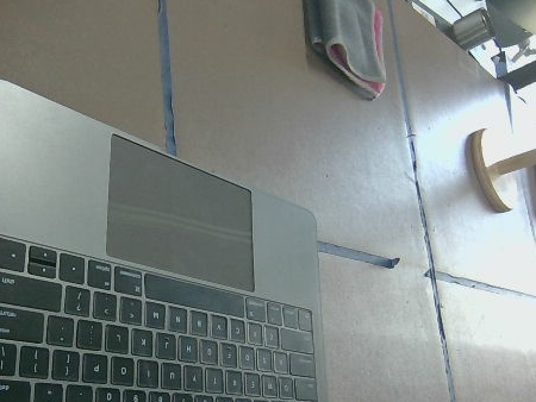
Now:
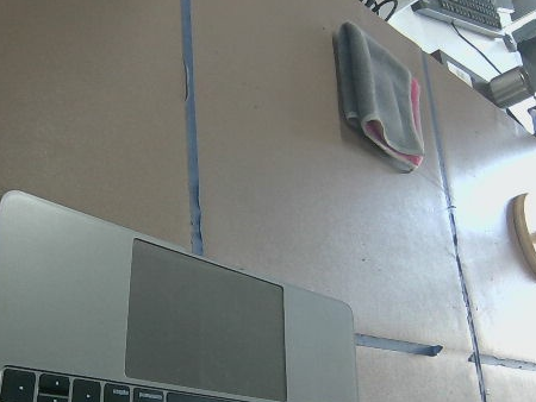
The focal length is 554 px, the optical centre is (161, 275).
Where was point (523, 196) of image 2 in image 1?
[481, 131]
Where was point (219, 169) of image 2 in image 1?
[191, 80]
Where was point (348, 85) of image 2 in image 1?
[314, 11]
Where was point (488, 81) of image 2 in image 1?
[452, 23]
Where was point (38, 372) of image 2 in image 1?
[28, 244]
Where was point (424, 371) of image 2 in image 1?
[383, 281]
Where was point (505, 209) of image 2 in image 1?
[464, 142]
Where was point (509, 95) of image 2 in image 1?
[471, 37]
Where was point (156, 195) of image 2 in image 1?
[132, 99]
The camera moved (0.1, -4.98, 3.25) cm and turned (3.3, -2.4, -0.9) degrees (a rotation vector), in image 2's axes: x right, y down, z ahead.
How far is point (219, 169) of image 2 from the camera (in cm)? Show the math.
In image 1: (191, 80)
Lens distortion: small
With the camera's turn undone = (191, 80) rotated by (-3.3, 2.4, 0.9) degrees = (216, 115)
Disparity in y = 115 - 169 = -54 px
Pixels from centre = 115 - 275 = -160 px
Depth = (focal length * move down - pixels from centre * move ahead) / disparity = (554 * (-4.98) - (-160) * 3.25) / (-54) = (-2758.92 - (-520)) / (-54) = -2238.92 / (-54) = 41.5 cm
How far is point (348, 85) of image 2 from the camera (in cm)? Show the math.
In image 1: (314, 11)
Lens distortion: small
With the camera's turn undone = (314, 11) rotated by (-3.3, 2.4, 0.9) degrees = (339, 49)
Disparity in y = 49 - 85 = -36 px
Pixels from centre = 49 - 275 = -226 px
Depth = (focal length * move down - pixels from centre * move ahead) / disparity = (554 * (-4.98) - (-226) * 3.25) / (-36) = (-2758.92 - (-734.5)) / (-36) = -2024.42 / (-36) = 56.2 cm
